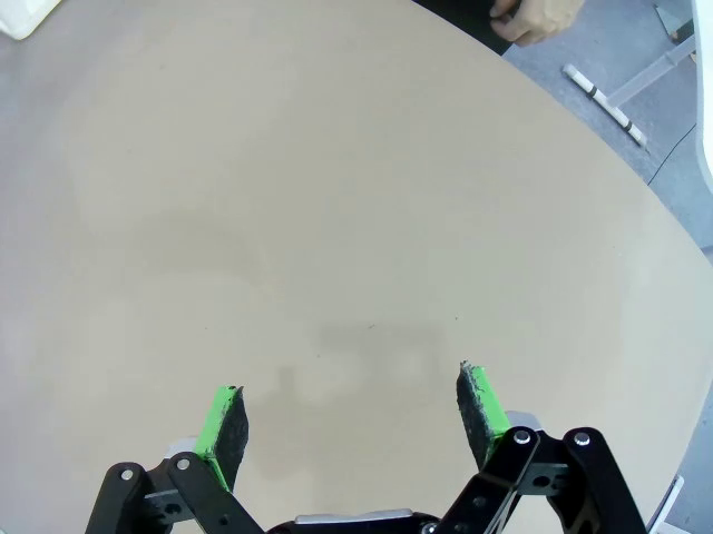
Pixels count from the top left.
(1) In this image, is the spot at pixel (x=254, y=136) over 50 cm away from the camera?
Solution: no
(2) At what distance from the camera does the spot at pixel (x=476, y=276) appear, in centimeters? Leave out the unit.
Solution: 27.7
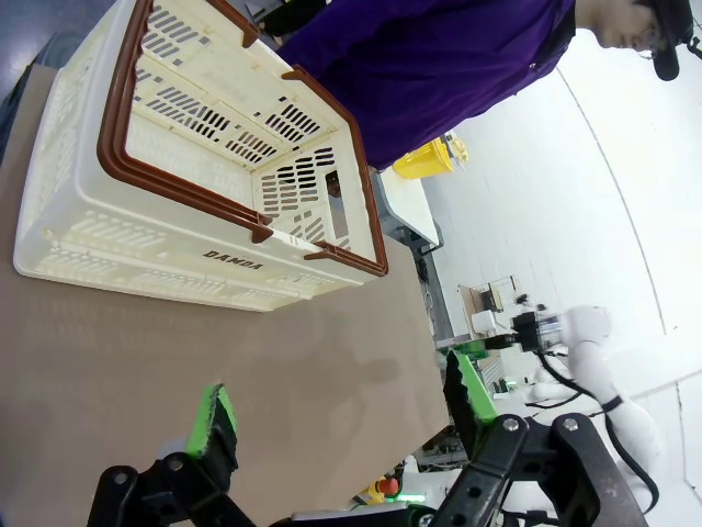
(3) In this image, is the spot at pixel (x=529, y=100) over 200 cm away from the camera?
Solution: yes
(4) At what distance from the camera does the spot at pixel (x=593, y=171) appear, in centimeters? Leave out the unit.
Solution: 392.0
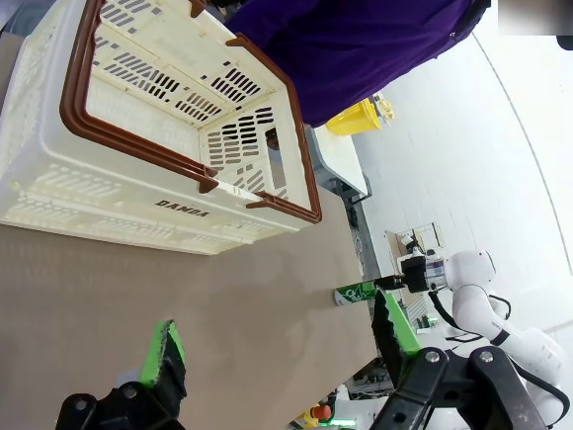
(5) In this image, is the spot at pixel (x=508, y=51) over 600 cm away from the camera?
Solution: no
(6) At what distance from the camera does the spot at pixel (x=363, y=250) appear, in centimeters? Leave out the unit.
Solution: 457.2
